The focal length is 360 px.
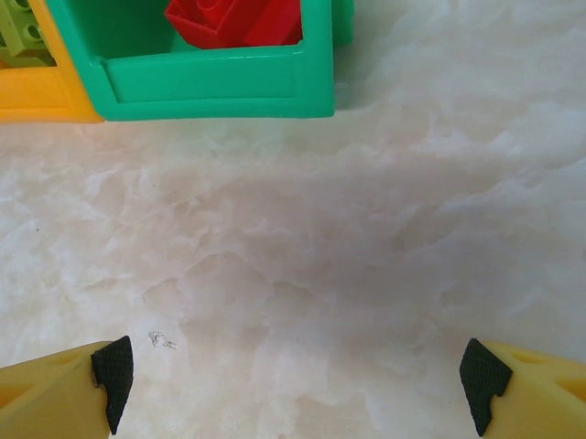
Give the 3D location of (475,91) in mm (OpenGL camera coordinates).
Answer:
(83, 60, -162)

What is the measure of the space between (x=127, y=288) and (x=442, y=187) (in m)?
0.164

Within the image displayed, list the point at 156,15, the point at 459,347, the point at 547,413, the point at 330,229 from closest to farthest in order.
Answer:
the point at 547,413, the point at 459,347, the point at 330,229, the point at 156,15

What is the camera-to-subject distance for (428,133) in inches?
6.44

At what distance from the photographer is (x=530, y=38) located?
0.527 ft

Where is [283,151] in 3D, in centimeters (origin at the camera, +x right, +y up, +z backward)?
(-0.5, 3.6, -18.2)

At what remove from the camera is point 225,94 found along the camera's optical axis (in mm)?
161

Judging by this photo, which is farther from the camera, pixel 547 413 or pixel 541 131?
pixel 541 131

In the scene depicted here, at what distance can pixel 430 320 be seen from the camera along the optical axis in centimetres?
14.5

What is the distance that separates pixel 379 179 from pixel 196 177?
9.6cm

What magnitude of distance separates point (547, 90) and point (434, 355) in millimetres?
123

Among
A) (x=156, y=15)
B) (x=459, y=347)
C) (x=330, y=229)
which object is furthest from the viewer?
(x=156, y=15)

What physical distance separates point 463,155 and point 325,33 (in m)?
0.079

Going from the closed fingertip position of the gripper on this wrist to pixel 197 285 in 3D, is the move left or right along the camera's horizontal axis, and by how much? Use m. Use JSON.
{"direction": "left", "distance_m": 0.048}

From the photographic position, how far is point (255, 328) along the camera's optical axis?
16.5cm

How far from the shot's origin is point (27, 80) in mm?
186

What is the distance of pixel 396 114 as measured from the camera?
0.558 feet

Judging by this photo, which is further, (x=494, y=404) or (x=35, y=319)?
(x=35, y=319)

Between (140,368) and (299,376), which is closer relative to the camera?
(299,376)

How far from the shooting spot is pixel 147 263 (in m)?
0.189

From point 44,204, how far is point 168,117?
109 millimetres

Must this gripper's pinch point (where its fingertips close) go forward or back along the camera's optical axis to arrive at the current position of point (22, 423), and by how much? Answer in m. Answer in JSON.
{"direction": "back", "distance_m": 0.034}

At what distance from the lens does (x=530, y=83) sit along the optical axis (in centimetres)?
15.6

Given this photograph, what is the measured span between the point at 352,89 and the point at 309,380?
139 mm

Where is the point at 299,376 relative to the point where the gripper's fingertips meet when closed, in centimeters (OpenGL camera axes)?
(0.2, -3.1, -6.1)

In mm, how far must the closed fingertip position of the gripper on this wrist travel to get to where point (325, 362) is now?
65

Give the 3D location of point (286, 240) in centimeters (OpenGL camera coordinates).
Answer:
(-0.3, -0.8, -17.1)
